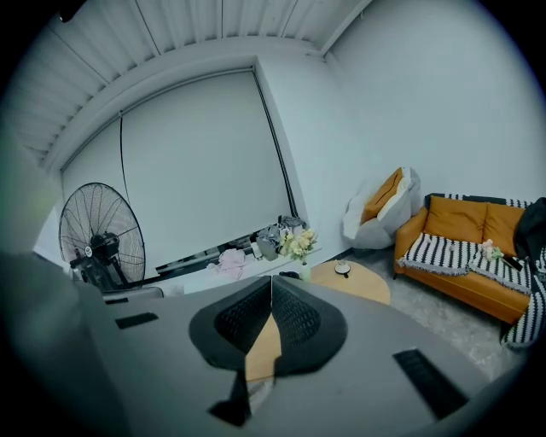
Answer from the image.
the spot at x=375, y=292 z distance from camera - 43.8 centimeters
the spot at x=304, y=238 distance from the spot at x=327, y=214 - 74.2 centimeters
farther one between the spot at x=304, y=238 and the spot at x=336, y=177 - the spot at x=336, y=177
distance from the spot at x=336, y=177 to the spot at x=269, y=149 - 75.4 centimeters
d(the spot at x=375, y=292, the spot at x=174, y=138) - 187.6 centimeters
